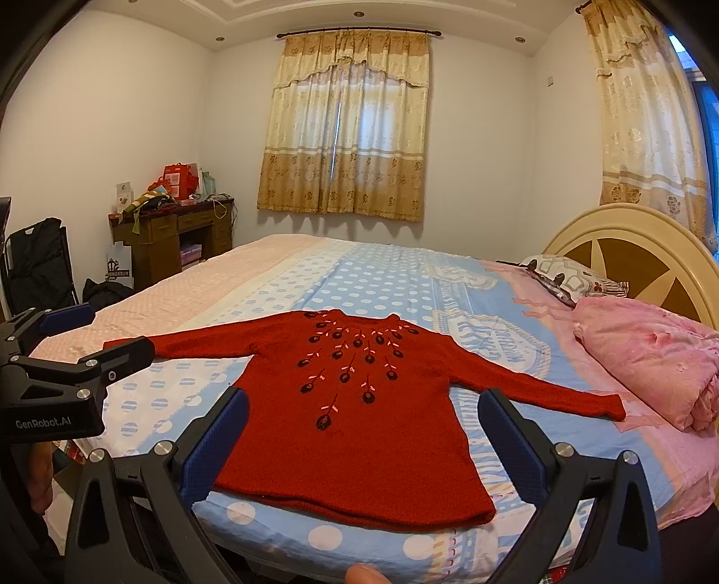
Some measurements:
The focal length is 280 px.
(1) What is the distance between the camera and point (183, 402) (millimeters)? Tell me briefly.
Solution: The camera is separated from point (183, 402) by 348 mm.
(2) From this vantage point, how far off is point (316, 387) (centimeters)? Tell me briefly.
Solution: The camera sees point (316, 387) at a depth of 42.9 cm.
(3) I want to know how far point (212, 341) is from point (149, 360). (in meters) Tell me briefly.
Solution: Measured in 3D, the distance from point (212, 341) to point (149, 360) is 0.442 m.
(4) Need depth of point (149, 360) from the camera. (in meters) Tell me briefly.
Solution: Point (149, 360) is at a depth of 0.123 m.
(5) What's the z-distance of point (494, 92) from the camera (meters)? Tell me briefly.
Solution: Seen from the camera, point (494, 92) lies at a depth of 1.681 m.
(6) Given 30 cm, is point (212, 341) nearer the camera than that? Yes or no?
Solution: No
